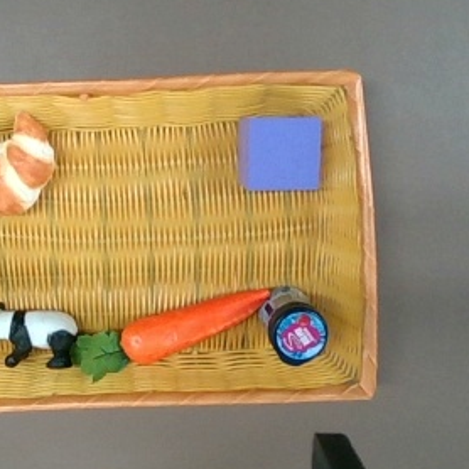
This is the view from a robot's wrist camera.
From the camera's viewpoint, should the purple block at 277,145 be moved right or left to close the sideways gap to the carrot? left
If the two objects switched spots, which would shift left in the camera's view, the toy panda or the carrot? the carrot
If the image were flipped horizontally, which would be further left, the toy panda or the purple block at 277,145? the purple block
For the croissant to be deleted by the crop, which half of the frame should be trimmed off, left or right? left
